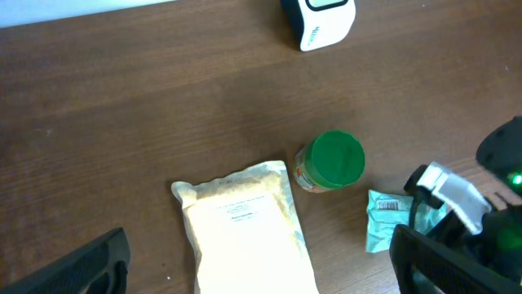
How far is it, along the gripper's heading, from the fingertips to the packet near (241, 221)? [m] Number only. 0.181
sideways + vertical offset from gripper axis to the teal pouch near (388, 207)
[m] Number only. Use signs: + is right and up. 0.175, -0.161
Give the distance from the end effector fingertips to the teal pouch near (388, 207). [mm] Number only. 323
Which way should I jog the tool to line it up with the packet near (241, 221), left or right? left
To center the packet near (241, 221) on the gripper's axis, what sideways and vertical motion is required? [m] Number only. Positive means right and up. -0.024, -0.152
